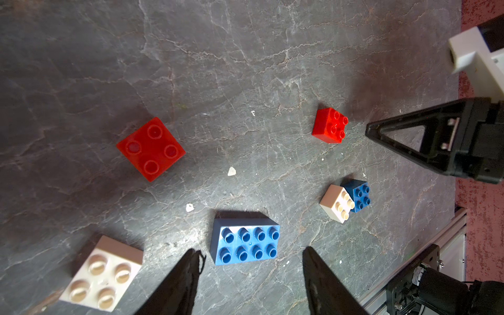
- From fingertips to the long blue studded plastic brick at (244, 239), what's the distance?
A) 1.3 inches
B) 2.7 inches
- B)
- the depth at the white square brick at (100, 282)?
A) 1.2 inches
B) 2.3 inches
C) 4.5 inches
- C)
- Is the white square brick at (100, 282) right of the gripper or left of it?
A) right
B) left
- B)
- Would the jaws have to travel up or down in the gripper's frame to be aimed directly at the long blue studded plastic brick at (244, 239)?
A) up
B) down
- B)
